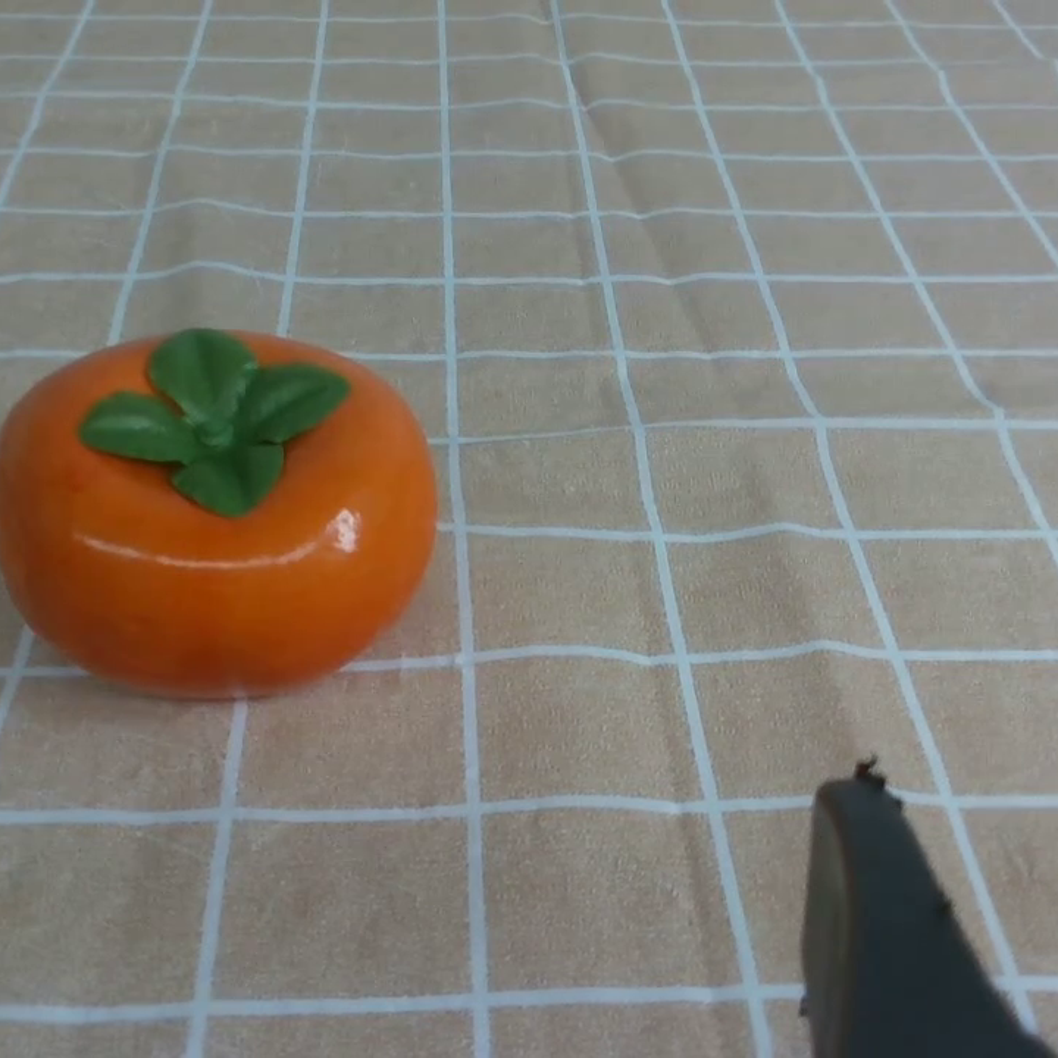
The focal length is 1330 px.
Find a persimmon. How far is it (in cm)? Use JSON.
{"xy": [207, 531], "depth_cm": 24.8}
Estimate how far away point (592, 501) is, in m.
0.337
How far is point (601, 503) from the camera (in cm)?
33.6
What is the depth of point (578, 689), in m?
0.291
